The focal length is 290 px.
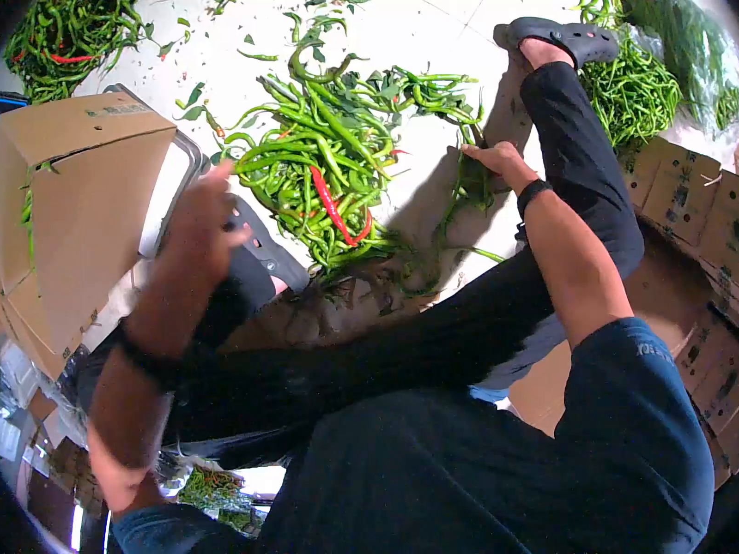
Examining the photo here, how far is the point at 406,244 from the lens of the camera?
0.65 m

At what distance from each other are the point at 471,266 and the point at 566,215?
40.2 cm

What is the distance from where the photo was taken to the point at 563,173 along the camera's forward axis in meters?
0.35

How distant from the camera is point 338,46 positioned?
40.6 centimetres

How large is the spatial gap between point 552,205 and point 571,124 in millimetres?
185

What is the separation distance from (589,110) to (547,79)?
0.11 m

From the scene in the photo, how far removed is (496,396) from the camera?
0.41 m

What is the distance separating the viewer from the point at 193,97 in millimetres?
420

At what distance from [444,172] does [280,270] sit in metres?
0.40

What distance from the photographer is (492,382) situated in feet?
1.22

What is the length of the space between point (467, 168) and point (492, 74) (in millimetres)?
221

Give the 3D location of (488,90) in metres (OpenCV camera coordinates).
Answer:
(0.244, -0.381, 0.453)

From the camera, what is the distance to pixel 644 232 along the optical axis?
1.567 feet

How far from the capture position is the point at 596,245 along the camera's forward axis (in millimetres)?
240

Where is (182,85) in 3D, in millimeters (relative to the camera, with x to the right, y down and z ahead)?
(-407, -398, 401)

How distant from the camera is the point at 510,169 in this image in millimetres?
380

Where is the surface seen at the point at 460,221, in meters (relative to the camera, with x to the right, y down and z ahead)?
(0.206, -0.124, 0.613)

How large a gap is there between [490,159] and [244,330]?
541 mm
